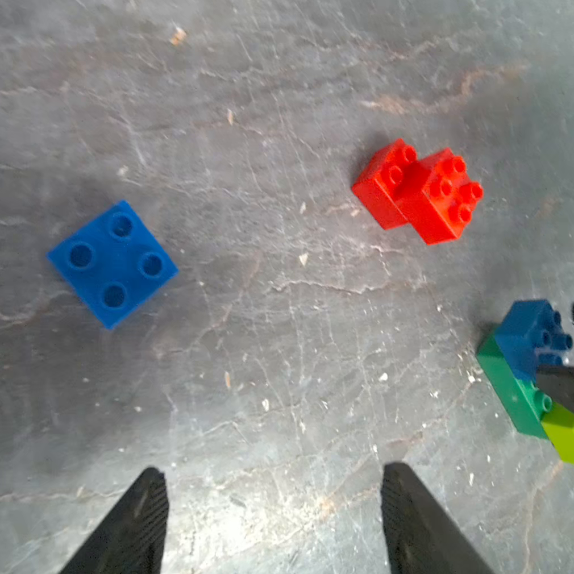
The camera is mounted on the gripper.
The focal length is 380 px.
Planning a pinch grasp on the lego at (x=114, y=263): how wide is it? 3.2 cm
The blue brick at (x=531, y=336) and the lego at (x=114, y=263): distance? 22.0 cm
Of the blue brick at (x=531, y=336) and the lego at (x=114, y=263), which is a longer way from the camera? the blue brick
